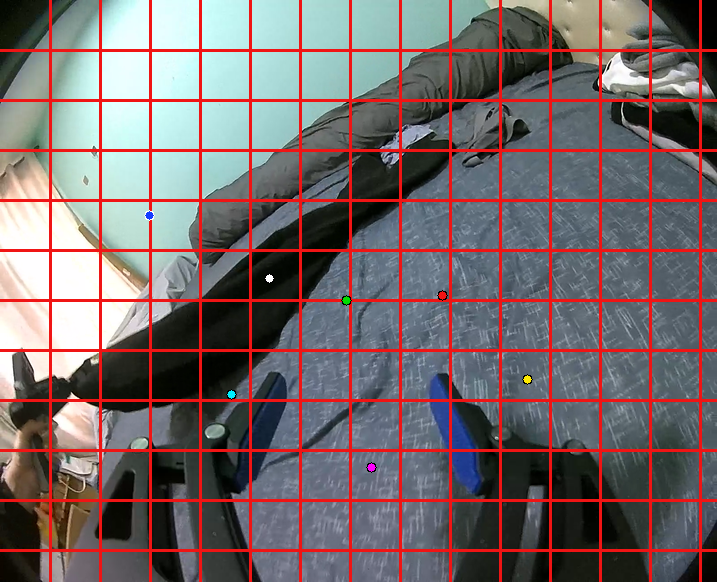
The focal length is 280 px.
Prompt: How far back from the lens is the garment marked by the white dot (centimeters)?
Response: ~41.5 cm

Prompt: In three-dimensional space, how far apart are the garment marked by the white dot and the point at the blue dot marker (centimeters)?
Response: ~159.1 cm

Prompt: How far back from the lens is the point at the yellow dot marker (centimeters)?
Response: ~16.9 cm

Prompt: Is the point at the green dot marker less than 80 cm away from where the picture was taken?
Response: yes

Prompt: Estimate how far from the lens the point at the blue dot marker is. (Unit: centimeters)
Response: ~131.5 cm

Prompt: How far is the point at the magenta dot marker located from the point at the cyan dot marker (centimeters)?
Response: ~28.7 cm

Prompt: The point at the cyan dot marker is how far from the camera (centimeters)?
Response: ~39.0 cm

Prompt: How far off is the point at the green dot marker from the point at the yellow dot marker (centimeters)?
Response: ~25.0 cm

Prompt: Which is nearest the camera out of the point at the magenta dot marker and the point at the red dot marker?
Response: the point at the magenta dot marker

